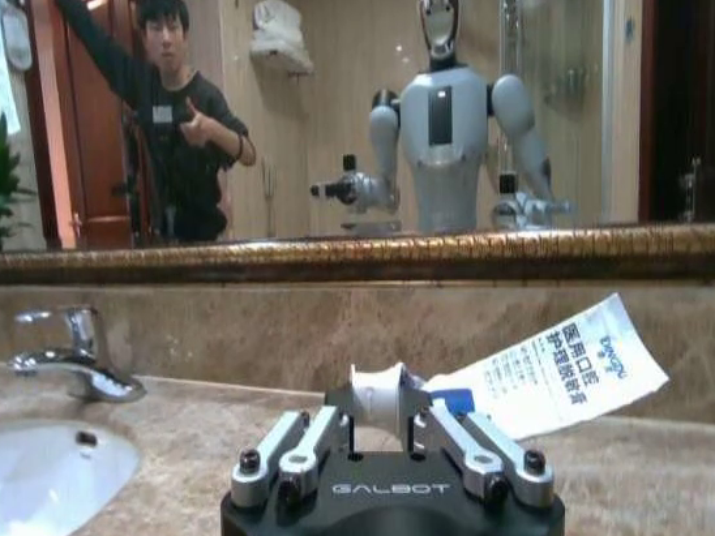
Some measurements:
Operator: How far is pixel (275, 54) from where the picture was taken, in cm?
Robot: 260.5
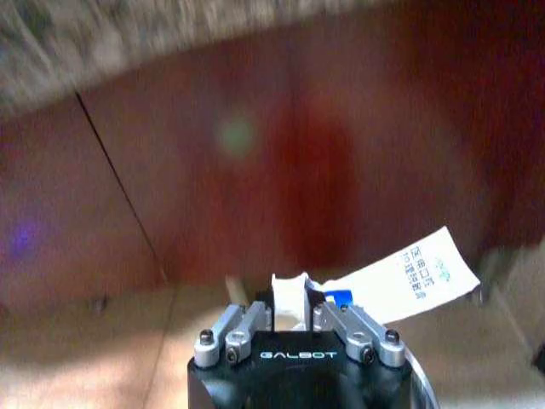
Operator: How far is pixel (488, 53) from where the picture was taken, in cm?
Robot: 32.4
